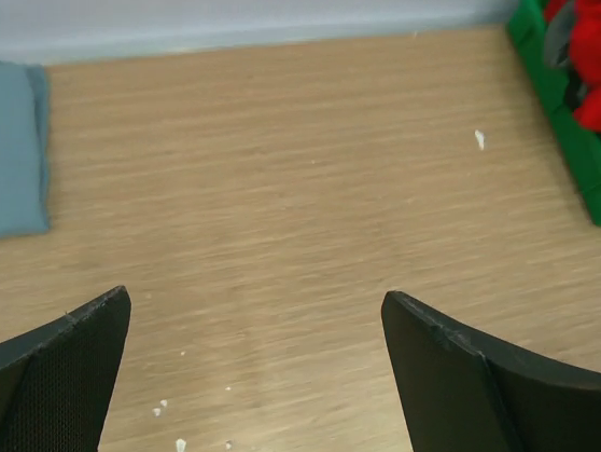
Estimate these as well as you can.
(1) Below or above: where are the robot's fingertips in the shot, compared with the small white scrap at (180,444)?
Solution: Above
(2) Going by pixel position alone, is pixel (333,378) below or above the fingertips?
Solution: Below
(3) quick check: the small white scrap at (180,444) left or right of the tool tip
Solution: Left
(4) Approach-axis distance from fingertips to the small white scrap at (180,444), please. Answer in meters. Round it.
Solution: 0.03 meters
